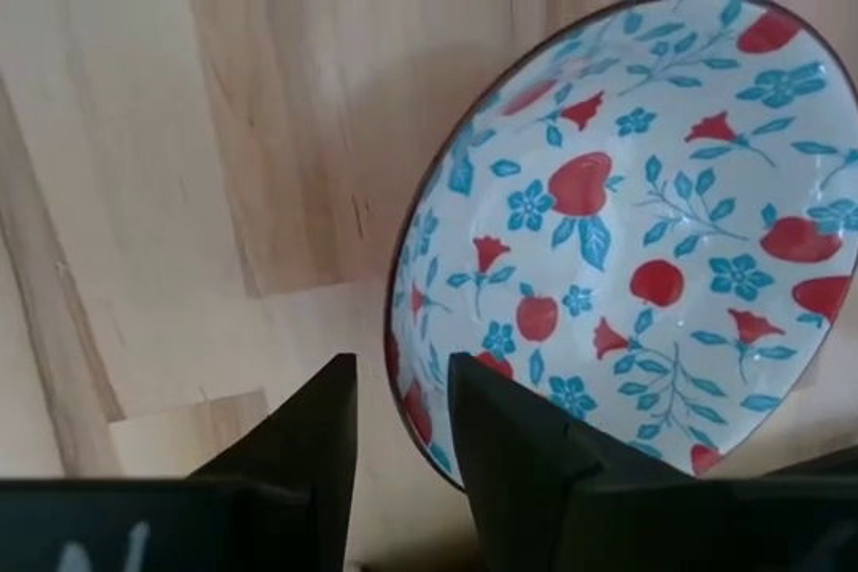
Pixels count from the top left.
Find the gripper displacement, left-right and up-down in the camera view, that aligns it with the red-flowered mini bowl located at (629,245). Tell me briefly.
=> 0.072 m right and 0.015 m up, roughly.
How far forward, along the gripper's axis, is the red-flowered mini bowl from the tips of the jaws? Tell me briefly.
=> 0.055 m in the pointing direction.
